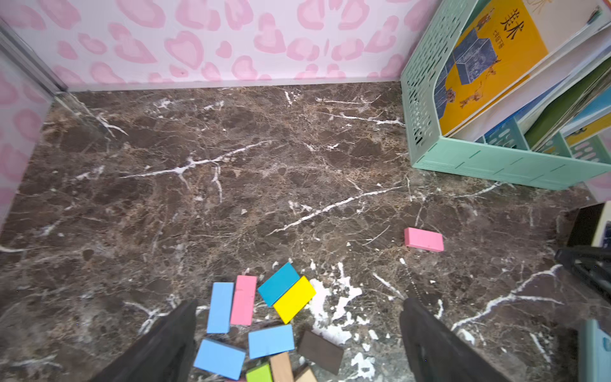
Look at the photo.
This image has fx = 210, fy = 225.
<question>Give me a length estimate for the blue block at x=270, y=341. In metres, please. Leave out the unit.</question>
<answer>0.061</answer>
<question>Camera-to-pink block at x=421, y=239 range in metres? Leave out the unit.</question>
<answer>0.372</answer>
